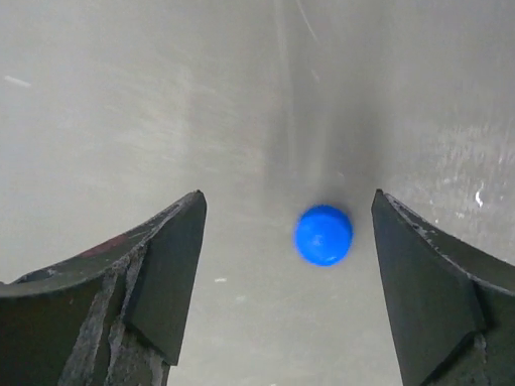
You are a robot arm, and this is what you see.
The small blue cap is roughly 3.0 centimetres across.
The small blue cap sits 20.7 centimetres from the camera.
